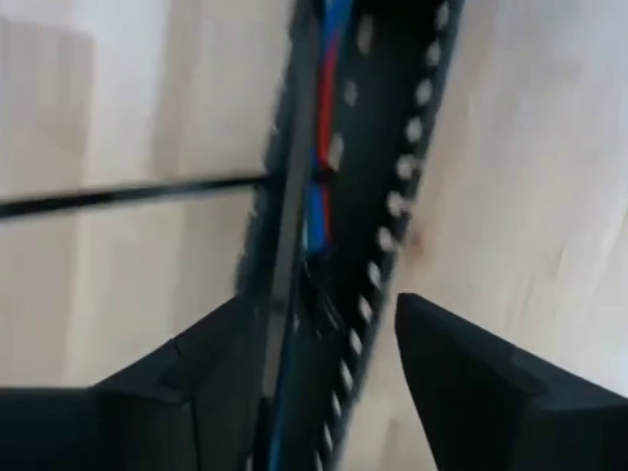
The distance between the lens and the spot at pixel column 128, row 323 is 20 cm.
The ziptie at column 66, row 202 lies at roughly 19 cm from the camera.
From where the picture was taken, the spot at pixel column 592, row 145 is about 21 cm away.
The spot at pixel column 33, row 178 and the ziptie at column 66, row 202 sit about 2 cm from each other.
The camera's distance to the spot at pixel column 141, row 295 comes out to 20 cm.
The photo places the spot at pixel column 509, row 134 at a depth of 21 cm.
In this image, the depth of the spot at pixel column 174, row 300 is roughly 20 cm.
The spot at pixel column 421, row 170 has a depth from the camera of 20 cm.
